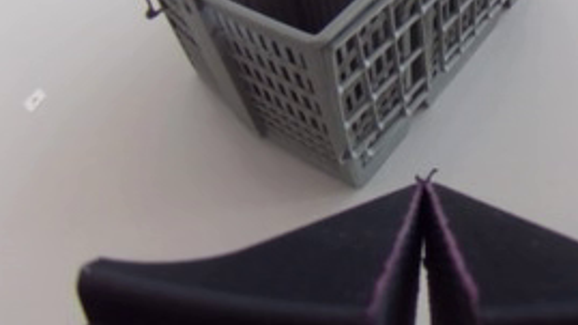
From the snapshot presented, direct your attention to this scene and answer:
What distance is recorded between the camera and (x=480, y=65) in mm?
272

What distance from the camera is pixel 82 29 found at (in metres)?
0.375

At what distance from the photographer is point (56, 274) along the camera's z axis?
270mm

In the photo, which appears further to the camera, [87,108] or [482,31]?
[87,108]

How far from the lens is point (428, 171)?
249mm

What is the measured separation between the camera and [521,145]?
24.2 cm

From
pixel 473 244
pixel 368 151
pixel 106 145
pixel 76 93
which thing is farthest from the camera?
pixel 76 93

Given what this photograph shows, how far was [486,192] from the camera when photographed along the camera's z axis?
23.5 centimetres

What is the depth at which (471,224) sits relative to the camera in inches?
2.92

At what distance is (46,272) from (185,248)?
0.100m

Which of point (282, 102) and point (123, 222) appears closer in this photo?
point (282, 102)

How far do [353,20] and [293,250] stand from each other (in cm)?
11.8

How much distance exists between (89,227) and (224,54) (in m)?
0.147

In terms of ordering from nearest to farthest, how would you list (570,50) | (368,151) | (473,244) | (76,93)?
(473,244)
(368,151)
(570,50)
(76,93)

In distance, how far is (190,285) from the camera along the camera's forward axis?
0.048 m

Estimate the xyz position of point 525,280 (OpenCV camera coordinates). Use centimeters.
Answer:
(2.5, 1.4, 4.9)

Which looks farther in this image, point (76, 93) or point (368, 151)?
point (76, 93)

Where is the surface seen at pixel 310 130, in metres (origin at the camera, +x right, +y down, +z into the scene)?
(0.010, -0.015, 0.221)

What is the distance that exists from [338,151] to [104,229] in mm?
155

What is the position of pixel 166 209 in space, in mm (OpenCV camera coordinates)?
(-71, 29, 275)

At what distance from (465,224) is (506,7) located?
244 mm

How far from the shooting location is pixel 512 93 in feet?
0.846
